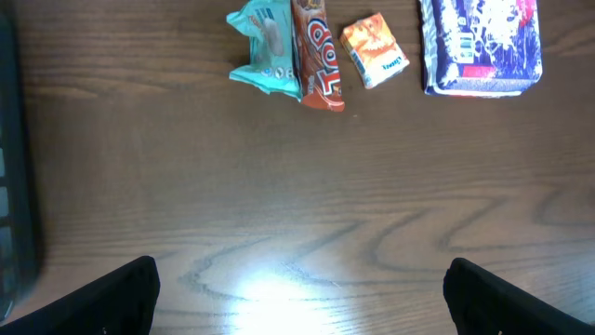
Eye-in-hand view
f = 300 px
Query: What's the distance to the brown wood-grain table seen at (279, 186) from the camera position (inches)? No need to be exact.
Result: 14 in
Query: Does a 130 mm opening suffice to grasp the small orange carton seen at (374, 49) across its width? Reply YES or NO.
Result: YES
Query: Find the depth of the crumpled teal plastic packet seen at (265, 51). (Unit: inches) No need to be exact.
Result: 13 in
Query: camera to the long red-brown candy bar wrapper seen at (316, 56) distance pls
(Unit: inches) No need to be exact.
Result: 13 in
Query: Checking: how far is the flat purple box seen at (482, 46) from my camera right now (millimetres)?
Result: 327 mm
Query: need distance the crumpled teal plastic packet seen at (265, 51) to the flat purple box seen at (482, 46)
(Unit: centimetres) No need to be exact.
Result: 24 cm
